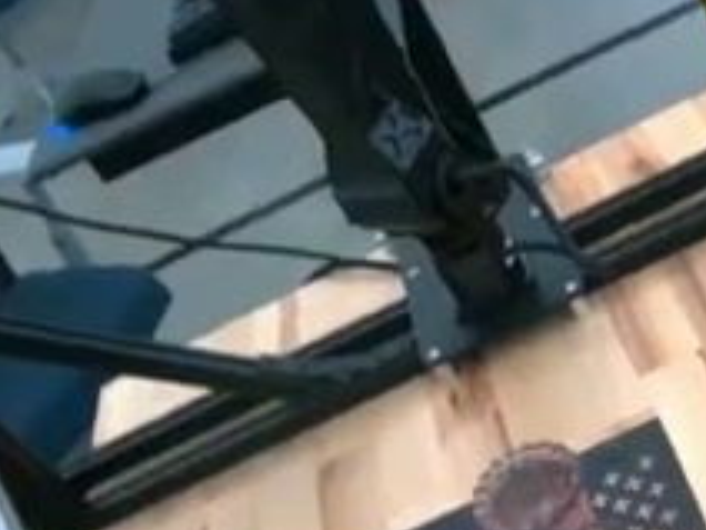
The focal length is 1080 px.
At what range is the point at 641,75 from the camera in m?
2.68

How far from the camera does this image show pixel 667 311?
712 millimetres

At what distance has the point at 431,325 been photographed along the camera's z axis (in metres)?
0.79

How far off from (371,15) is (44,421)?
0.56 metres

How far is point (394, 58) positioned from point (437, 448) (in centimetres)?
25.4

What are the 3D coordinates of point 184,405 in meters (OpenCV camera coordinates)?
(-0.127, 0.111, 0.881)

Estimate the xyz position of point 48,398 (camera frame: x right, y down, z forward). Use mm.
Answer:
(-277, 127, 1072)

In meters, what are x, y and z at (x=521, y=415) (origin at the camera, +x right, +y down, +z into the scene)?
(0.112, 0.099, 0.708)

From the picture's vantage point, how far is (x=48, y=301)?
2246 mm

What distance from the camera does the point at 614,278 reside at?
30.12 inches

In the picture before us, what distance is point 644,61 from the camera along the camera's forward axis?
8.960 feet

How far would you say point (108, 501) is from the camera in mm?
851

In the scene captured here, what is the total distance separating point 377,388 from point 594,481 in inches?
14.06

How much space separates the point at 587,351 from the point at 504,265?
88 millimetres

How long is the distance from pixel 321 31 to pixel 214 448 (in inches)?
13.30

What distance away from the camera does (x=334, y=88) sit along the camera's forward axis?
658 mm

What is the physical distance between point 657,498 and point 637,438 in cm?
3.7

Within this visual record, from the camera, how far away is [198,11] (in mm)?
1391
